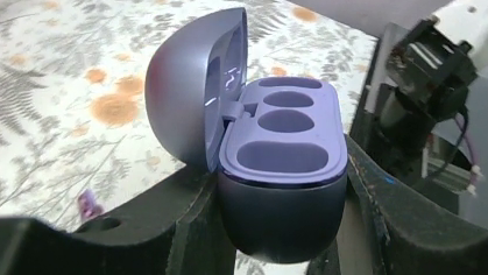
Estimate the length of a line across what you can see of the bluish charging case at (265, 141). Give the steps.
True span: about 5.6 cm
Edge pixels: (183, 28), (335, 237)
Span in the image = sqrt((335 - 183)^2 + (237 - 28)^2) = 258 px
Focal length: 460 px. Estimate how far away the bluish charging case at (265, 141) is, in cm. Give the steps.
Distance from the camera = focal length * true span / span in the image = 460 * 5.6 / 258 = 10.0 cm
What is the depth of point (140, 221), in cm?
7.6
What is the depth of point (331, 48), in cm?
68.2
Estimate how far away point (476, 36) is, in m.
0.444
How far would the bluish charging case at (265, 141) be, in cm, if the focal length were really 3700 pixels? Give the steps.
Distance from the camera = focal length * true span / span in the image = 3700 * 5.6 / 258 = 80.3 cm
